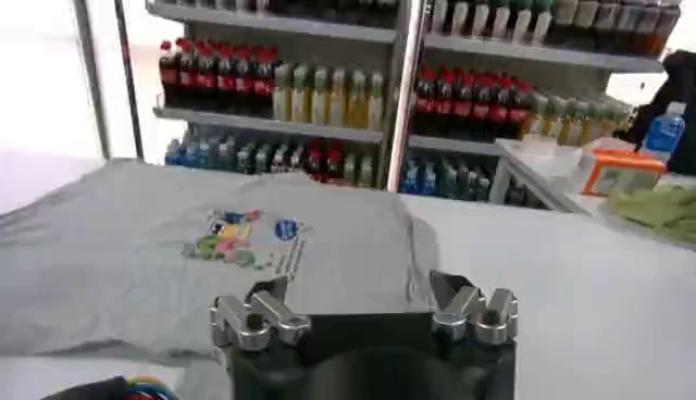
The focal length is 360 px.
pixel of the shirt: (141, 250)
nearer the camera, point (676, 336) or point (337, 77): point (676, 336)
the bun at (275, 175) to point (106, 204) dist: not in this picture
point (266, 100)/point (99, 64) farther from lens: point (99, 64)
